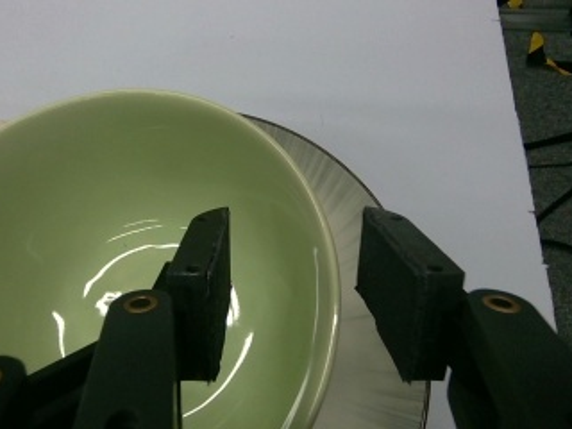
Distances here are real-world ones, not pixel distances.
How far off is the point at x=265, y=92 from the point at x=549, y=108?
around 120.9 cm
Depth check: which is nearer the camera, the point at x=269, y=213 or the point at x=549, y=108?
the point at x=269, y=213
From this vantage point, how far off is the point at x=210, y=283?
around 7.2 cm
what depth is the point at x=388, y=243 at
around 8.7 cm
